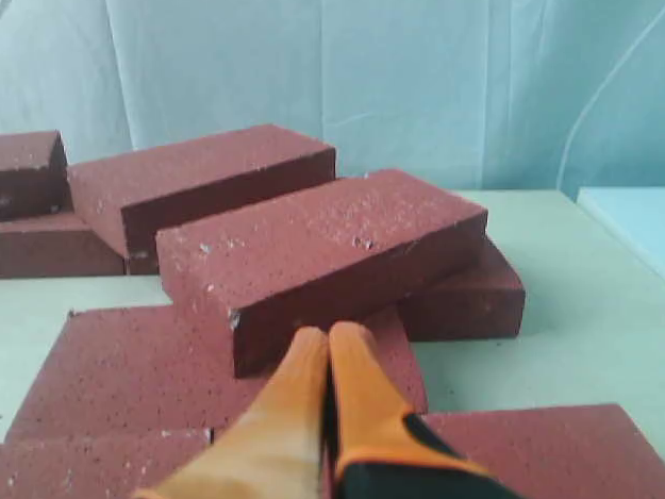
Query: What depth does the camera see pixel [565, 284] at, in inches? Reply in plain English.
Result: Looking through the camera, pixel [565, 284] is about 19.9 inches away.
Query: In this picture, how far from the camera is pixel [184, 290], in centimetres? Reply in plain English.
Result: Along the camera's viewing axis, pixel [184, 290] is 36.1 centimetres out.
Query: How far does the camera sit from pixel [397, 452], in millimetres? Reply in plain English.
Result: Looking through the camera, pixel [397, 452] is about 72 millimetres away.
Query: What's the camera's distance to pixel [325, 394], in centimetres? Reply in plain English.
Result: Measured from the camera, pixel [325, 394] is 9.4 centimetres away.
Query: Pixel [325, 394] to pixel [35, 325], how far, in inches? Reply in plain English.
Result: The real-world distance between pixel [325, 394] and pixel [35, 325] is approximately 16.8 inches.
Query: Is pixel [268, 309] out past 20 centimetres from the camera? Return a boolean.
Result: true
